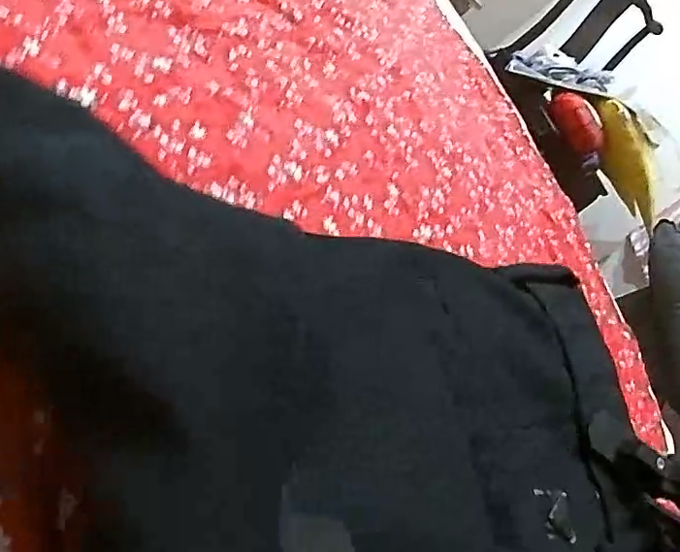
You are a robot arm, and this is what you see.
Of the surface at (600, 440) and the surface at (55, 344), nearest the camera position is the surface at (55, 344).
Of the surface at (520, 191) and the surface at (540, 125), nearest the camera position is the surface at (520, 191).
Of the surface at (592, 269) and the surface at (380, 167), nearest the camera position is the surface at (380, 167).
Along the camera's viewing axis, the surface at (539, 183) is 0.81 m out.
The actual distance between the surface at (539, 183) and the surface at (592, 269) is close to 0.14 m.
